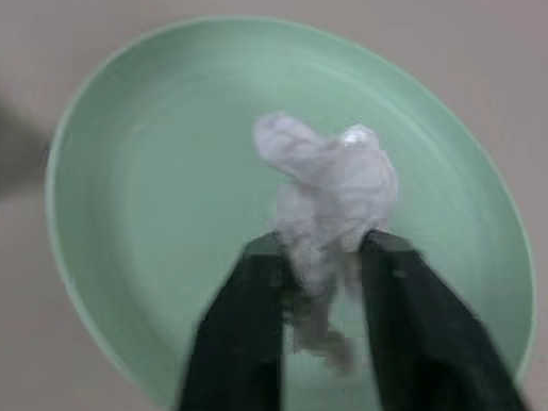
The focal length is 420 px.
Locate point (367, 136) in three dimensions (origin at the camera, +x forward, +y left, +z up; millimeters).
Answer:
(98, -22, 16)

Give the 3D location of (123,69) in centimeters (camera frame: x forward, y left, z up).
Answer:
(17.1, 6.2, 5.6)

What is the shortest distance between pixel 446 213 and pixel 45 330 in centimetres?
19.2

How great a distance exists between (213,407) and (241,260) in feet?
0.097

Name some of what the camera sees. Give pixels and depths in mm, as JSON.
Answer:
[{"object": "small white crumpled scrap", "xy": [331, 195], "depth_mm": 92}]

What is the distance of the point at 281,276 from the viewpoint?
0.079 meters

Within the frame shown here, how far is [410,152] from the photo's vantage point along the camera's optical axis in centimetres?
23.5

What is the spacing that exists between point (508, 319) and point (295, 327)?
0.139 m

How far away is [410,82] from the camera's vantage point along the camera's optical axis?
23.7cm

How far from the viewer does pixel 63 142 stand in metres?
0.147

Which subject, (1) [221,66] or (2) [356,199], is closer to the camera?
(2) [356,199]

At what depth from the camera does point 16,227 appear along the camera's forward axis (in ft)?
0.487

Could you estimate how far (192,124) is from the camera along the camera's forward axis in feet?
0.616

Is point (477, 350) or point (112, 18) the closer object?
point (477, 350)

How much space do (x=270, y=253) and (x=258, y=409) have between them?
0.098 ft

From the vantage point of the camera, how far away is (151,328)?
142mm

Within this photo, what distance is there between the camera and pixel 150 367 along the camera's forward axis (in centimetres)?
13.3

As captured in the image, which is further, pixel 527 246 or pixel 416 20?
pixel 416 20
